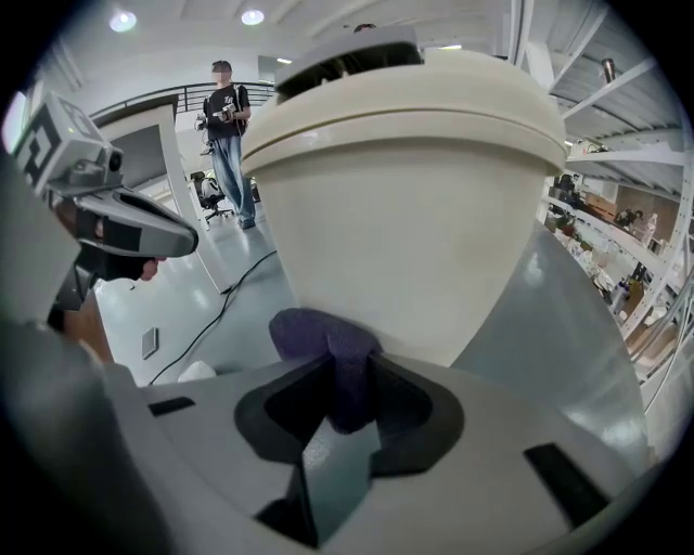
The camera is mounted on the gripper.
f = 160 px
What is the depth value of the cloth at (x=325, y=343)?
109 millimeters.
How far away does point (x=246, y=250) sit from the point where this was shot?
969 millimeters.
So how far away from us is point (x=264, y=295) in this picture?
568 millimeters.
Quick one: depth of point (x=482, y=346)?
325 millimeters.
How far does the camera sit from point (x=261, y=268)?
744 millimeters.
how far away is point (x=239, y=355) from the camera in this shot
361 millimeters.
